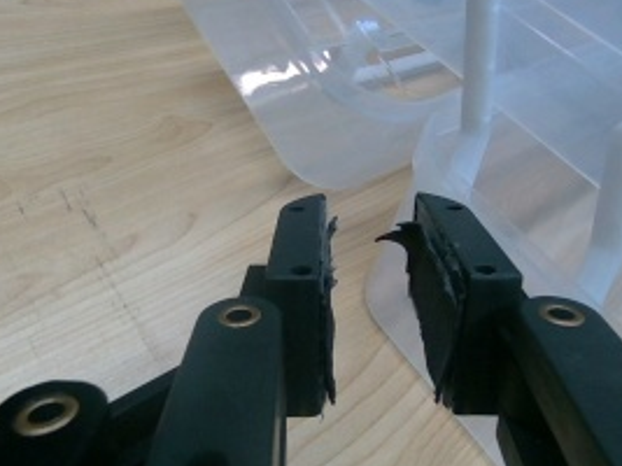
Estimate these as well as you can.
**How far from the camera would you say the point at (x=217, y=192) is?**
29.0cm

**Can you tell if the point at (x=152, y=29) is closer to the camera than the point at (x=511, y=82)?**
No

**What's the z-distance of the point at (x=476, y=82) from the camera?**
16.7cm

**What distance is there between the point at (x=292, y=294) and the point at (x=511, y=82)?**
13.1cm

